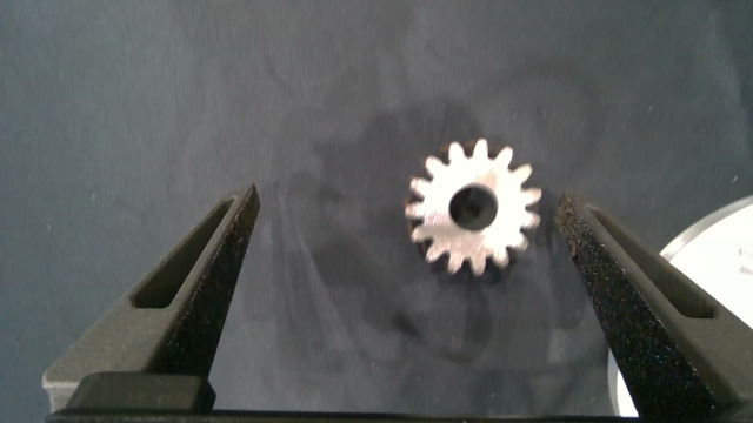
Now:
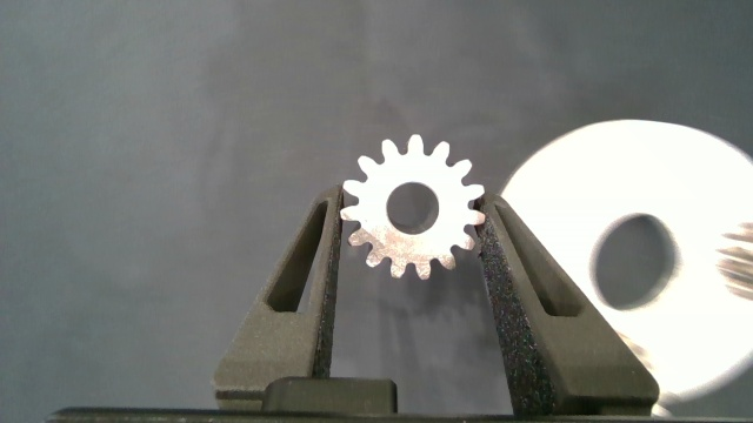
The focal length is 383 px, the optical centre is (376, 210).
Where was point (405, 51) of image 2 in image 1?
[543, 65]
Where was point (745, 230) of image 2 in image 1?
out of view
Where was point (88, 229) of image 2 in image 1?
[98, 273]
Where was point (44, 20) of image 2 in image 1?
out of view
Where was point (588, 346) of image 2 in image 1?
on the gripper
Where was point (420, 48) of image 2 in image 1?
[565, 63]
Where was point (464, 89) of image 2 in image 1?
[617, 126]
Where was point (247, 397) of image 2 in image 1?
on the gripper
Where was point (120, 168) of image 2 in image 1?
[139, 198]
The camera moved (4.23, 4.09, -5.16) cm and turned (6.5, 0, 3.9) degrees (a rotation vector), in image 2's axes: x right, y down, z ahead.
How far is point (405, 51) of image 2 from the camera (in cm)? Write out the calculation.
Same point in image 1: (543, 65)
Lens distortion: small
Without the rotation = (543, 65) rotated by (-6.5, 0, -3.9) degrees = (528, 102)
Parallax in x = 528 - 405 = 123 px
Pixels from centre = 528 - 376 = 152 px
Depth = (focal length × move right - pixels from centre × move ahead) / parallax = (383 × 4.23 - 152 × (-5.16)) / 123 = (1620.09 - (-784.32)) / 123 = 2404.41 / 123 = 19.5 cm
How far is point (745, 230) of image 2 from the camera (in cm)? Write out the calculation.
Same point in image 1: out of view, so can't triangulate
Depth ≈ 17.1 cm
